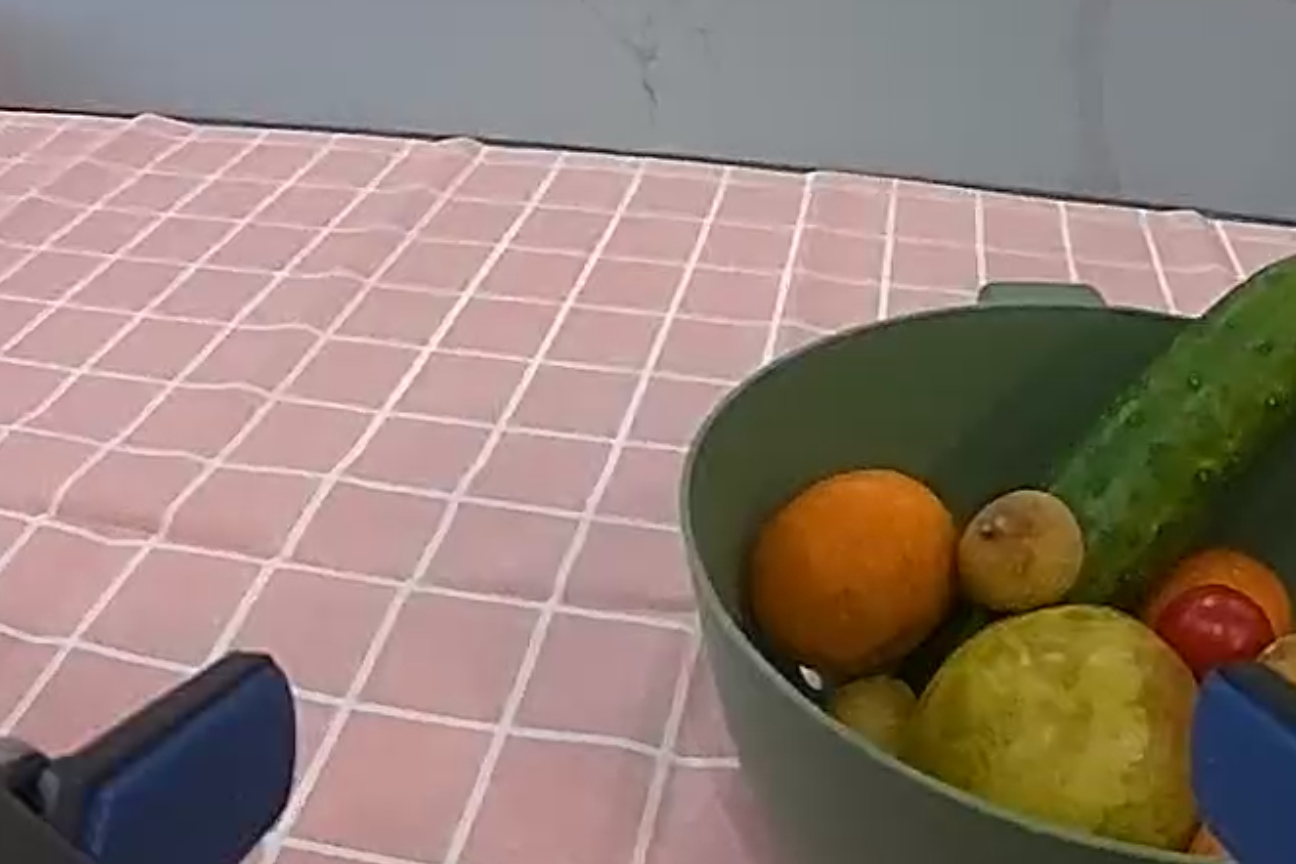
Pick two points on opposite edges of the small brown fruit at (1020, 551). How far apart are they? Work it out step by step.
True size ≈ 2.6 cm
Edge pixels: (958, 551), (1083, 551)
Apparent size = 1083 − 958 = 125 px
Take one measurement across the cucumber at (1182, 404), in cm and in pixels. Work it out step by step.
True size ≈ 3.3 cm
Edge pixels: (1143, 371), (1252, 463)
Apparent size = √((1252 − 1143)² + (463 − 371)²) = 143 px
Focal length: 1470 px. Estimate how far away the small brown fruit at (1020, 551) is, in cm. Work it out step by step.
Depth = focal length × true size ÷ apparent size = 1470 × 2.6 ÷ 125 = 30.6 cm
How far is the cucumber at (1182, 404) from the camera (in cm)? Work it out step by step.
Depth = focal length × true size ÷ apparent size = 1470 × 3.3 ÷ 143 = 33.9 cm
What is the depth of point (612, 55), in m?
1.837
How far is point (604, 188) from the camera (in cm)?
65.0
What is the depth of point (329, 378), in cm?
47.9
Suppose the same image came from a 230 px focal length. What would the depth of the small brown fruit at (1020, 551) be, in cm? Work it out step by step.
Depth = focal length × true size ÷ apparent size = 230 × 2.6 ÷ 125 = 4.8 cm
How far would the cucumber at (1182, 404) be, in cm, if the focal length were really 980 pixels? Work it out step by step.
Depth = focal length × true size ÷ apparent size = 980 × 3.3 ÷ 143 = 22.6 cm
